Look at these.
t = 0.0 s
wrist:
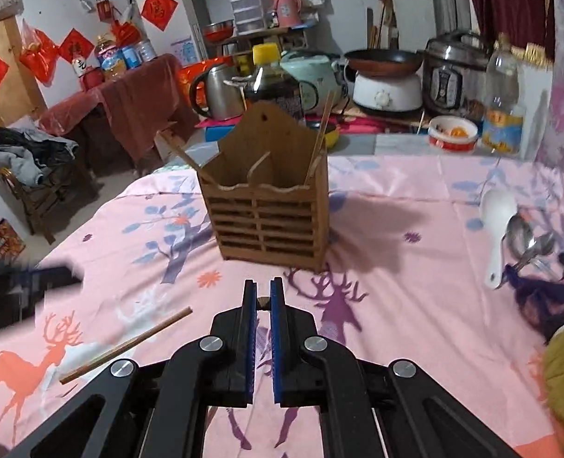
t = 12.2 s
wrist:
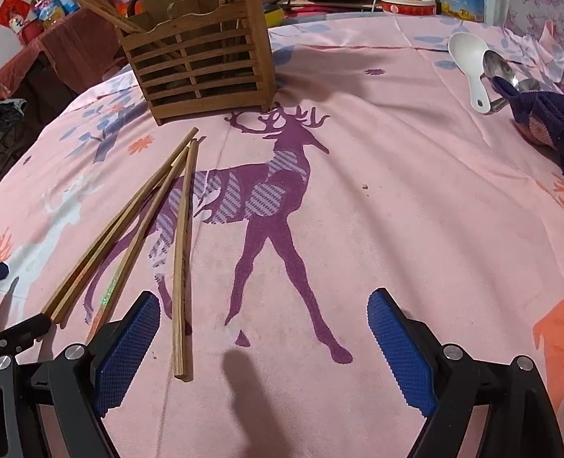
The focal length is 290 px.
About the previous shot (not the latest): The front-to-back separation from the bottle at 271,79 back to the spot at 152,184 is 328 millimetres.
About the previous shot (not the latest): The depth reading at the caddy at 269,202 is 320 millimetres.
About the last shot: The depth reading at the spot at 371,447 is 94 millimetres.
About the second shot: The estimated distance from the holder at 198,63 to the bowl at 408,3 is 442 millimetres.
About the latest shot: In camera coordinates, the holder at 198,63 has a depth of 243 millimetres.
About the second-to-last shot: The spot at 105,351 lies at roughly 276 millimetres from the camera.
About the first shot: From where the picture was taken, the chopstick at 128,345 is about 286 millimetres away.
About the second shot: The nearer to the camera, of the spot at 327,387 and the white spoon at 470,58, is the spot at 327,387.
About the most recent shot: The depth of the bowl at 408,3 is 376 millimetres.
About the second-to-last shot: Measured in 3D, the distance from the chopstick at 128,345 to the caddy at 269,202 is 243 millimetres.
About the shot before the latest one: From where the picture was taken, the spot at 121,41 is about 2057 millimetres away.
